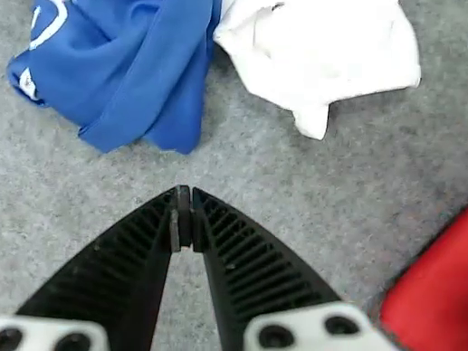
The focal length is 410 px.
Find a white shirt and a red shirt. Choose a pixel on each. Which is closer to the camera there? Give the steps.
White shirt: at (326, 19), depth: about 21.0 cm
Red shirt: at (453, 299), depth: about 25.8 cm
Compare the depths: 21.0 < 25.8
Answer: white shirt
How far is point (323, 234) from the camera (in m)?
0.263
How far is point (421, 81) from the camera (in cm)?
24.2
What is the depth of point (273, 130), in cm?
24.9
